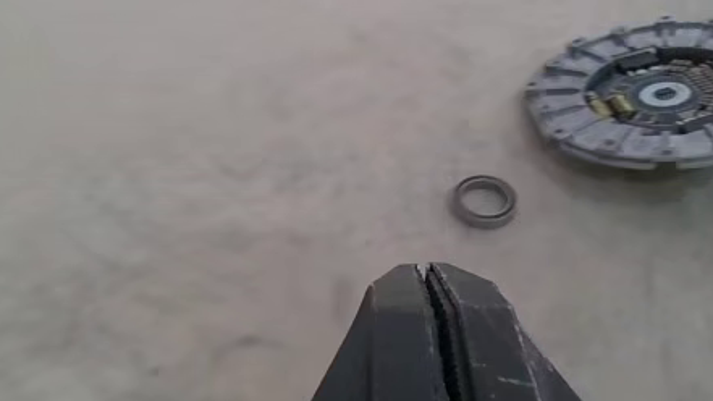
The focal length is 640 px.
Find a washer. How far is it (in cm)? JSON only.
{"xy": [482, 201], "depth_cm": 19.1}
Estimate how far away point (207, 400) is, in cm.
15.1
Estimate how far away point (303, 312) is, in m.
0.169
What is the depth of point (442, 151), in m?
0.206
